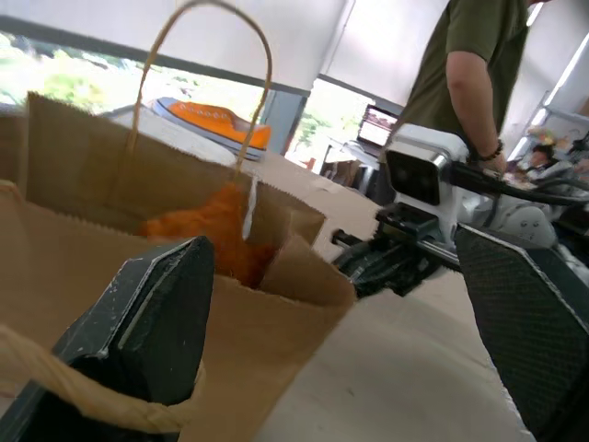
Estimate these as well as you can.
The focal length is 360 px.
Question: Find the depth of the surface at (132, 163). Tell me briefly.
Answer: 25.4cm, roughly.

Question: Let me know the depth of the surface at (546, 329). Tell me briefly.
Answer: About 6.5cm.

Question: What distance separates the surface at (557, 321) from the camera? Tell me briefly.
Answer: That's 6.3cm.

Question: Please give distance of the surface at (132, 163) from the surface at (39, 100). Tell me briefly.
Answer: I'd say 6.4cm.

